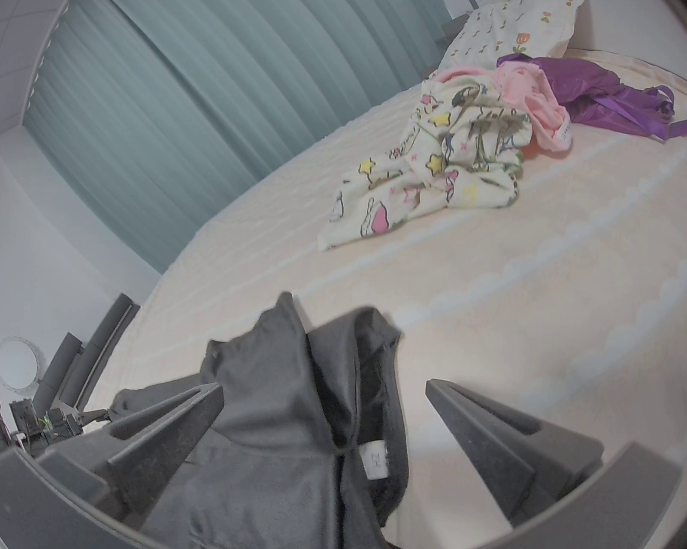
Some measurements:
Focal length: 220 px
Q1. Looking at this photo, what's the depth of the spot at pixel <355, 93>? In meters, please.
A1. approximately 1.114 meters

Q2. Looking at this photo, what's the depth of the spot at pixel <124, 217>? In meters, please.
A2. approximately 1.477 meters

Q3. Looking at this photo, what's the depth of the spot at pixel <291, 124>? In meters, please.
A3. approximately 1.209 meters

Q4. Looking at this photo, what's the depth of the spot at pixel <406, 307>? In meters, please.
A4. approximately 0.162 meters

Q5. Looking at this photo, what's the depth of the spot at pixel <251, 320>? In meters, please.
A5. approximately 0.255 meters

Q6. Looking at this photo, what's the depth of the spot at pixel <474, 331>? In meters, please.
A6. approximately 0.126 meters

